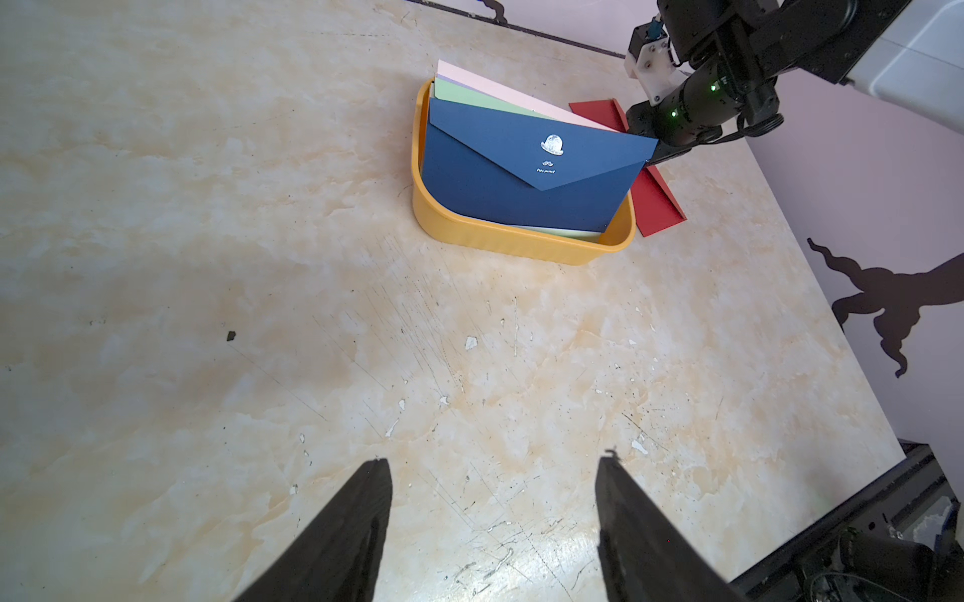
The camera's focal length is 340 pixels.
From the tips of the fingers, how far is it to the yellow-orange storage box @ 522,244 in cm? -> 26.1 cm
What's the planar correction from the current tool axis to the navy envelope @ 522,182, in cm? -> 3.5 cm to the right; 2.8 cm up
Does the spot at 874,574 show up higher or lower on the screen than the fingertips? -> lower
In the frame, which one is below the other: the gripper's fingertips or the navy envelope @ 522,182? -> the gripper's fingertips
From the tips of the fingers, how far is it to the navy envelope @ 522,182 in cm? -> 26.6 cm
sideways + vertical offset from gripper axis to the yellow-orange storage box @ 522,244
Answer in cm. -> 3.7 cm to the right; 2.7 cm down
